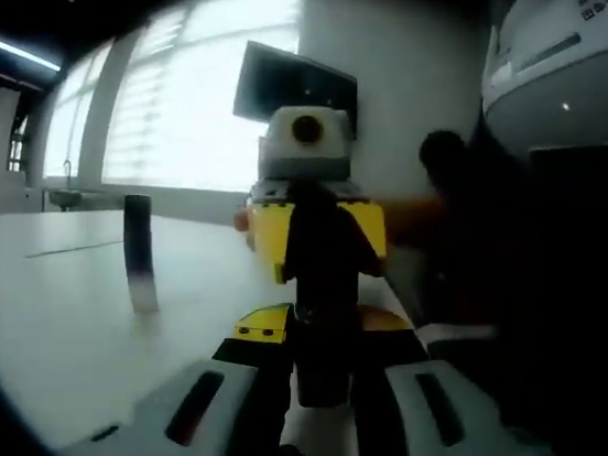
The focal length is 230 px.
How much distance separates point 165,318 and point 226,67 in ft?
5.395

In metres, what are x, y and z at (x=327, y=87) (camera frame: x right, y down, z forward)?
(0.110, -0.665, 0.966)

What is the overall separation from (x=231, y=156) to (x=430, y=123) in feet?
3.873

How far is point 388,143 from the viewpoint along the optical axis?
113.4 cm

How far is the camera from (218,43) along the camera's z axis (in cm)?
126.0

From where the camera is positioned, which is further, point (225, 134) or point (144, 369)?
point (225, 134)

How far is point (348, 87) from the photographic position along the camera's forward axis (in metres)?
1.022

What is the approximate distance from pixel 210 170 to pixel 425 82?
143.4 cm

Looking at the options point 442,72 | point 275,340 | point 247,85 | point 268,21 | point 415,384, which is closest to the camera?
point 415,384

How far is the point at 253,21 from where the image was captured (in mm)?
1209

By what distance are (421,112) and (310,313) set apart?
4.484 ft

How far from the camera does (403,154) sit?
112.4cm

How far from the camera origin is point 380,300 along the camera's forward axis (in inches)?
11.54

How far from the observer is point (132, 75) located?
54.38 inches

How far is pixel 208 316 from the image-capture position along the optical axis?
0.742 ft

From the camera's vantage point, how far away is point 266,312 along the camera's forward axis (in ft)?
0.344

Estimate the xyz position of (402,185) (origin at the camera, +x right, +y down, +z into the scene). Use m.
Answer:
(0.519, -0.217, 1.141)

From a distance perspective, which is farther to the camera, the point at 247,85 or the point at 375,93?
the point at 375,93

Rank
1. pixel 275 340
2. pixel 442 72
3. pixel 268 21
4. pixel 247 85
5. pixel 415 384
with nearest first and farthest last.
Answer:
pixel 415 384, pixel 275 340, pixel 247 85, pixel 442 72, pixel 268 21

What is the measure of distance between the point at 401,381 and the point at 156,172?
5.849ft

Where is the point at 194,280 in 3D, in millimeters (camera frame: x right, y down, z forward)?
(-164, 81, 319)

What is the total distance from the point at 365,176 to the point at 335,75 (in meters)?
0.550

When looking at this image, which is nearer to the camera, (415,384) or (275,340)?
(415,384)
